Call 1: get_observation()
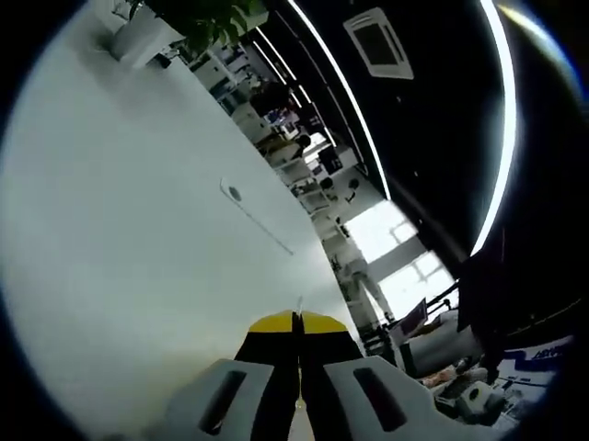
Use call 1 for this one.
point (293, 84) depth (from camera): 8 ft
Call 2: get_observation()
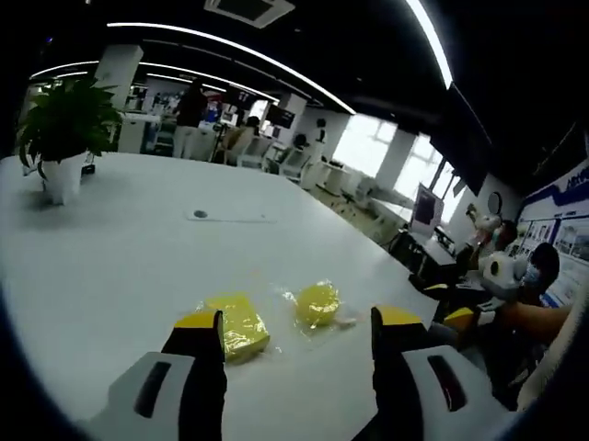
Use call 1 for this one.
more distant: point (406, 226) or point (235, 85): point (406, 226)
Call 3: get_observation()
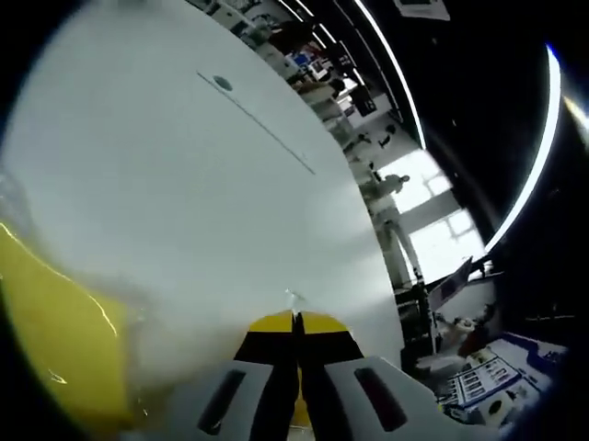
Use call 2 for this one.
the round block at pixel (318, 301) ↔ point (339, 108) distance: 21 ft
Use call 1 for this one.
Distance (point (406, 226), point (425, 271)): 5 ft
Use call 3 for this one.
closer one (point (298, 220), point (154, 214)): point (154, 214)
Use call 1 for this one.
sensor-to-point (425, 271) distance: 13 ft
